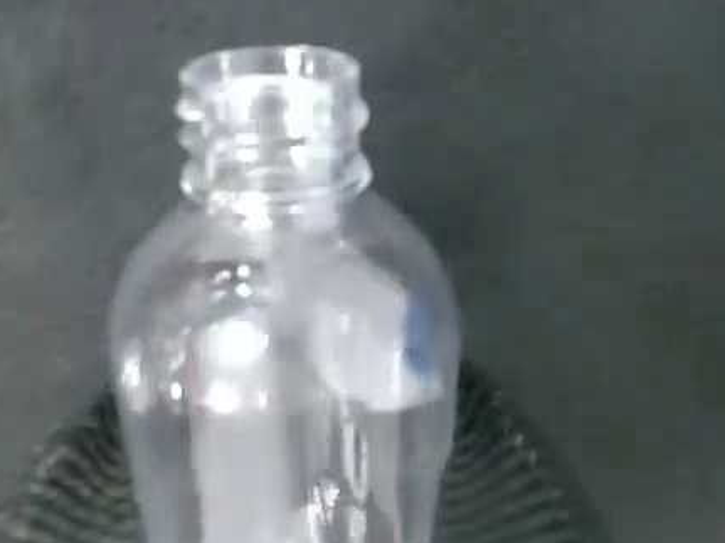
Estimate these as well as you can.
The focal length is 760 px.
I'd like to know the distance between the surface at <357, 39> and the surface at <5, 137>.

Just about 6.2 cm.

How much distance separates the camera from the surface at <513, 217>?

About 14.1 cm.

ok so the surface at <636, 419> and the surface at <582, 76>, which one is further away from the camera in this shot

The surface at <636, 419> is further away.

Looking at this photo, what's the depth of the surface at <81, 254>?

The depth is 13.7 cm.

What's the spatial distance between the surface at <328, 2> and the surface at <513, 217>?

Straight line: 5.0 cm.

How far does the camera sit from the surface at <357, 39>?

12.7 cm from the camera.

